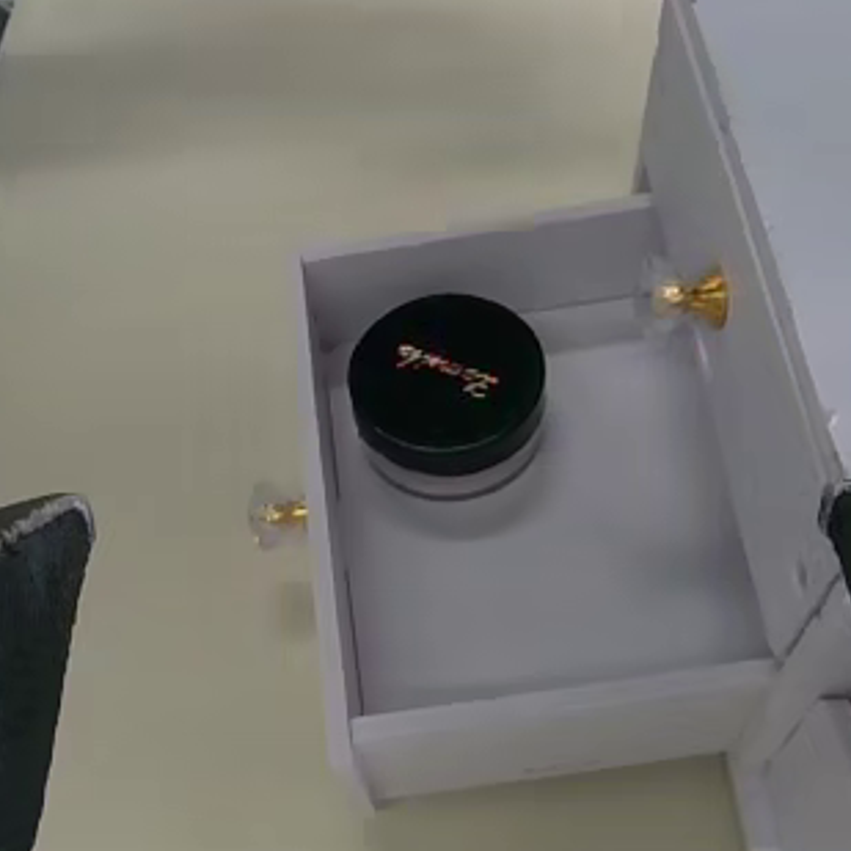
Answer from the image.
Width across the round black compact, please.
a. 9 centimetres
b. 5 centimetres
b

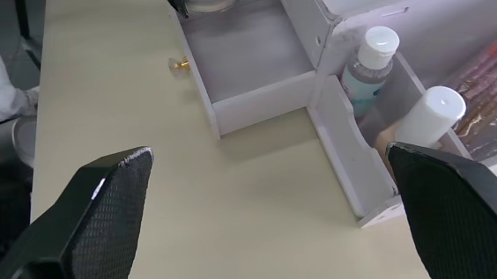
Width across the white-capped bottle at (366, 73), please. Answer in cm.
3 centimetres

